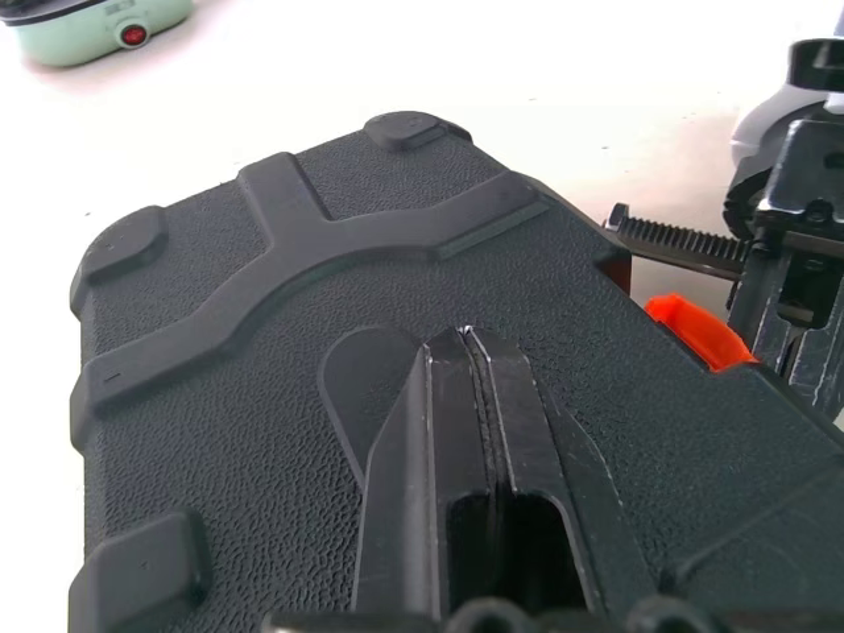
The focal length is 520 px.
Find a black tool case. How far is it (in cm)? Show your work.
Position in the image: (259, 315)
Endpoints: (79, 379), (700, 362)
Size in the image = √((700 − 79)² + (379 − 362)²) = 621 px
Actual size ≈ 14.6 cm
Distance = focal length × actual size / size in the image = 520 × 14.6 / 621 = 12.2 cm
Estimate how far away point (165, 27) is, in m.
0.395
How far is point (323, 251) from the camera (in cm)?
14.0
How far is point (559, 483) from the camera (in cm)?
5.9
